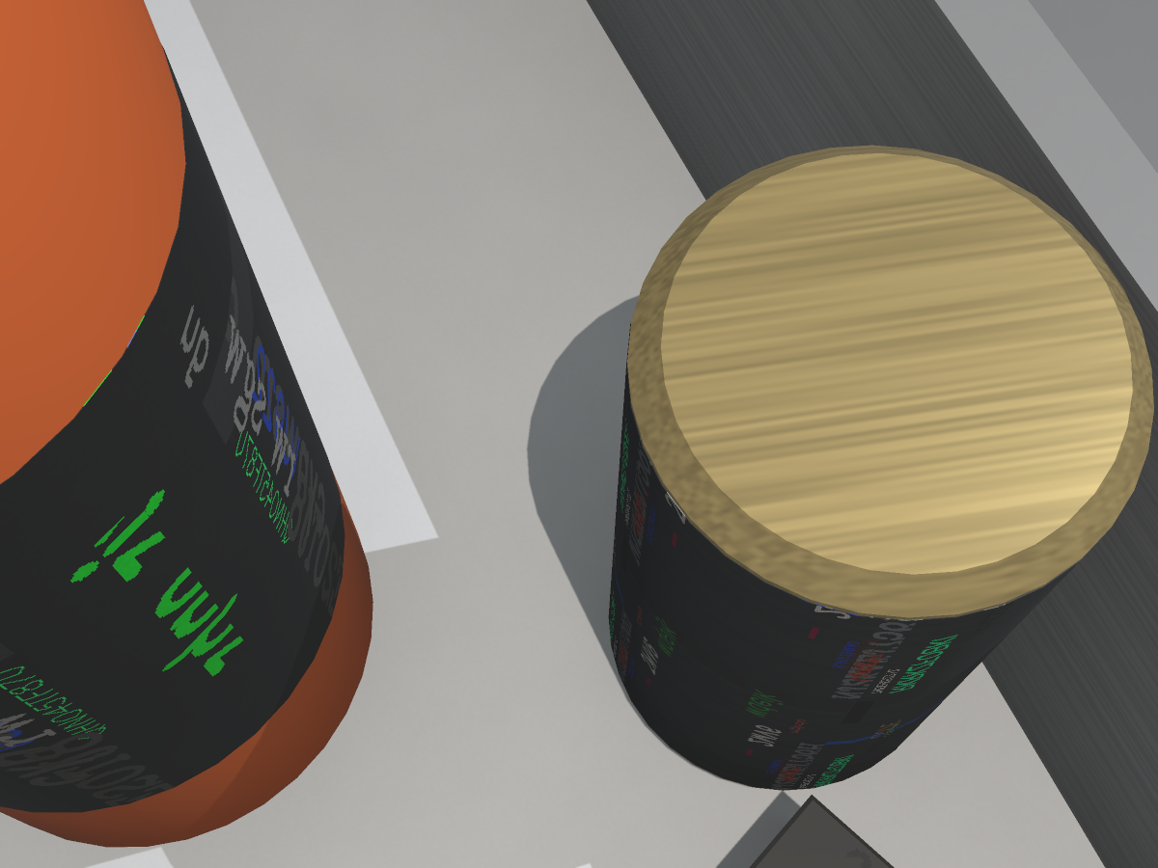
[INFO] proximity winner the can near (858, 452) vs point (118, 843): The can near (858, 452).
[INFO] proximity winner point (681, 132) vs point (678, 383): Point (678, 383).
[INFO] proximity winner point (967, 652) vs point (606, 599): Point (967, 652).
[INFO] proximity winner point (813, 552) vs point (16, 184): Point (16, 184).
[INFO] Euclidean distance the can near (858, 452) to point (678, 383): 0.023 meters.
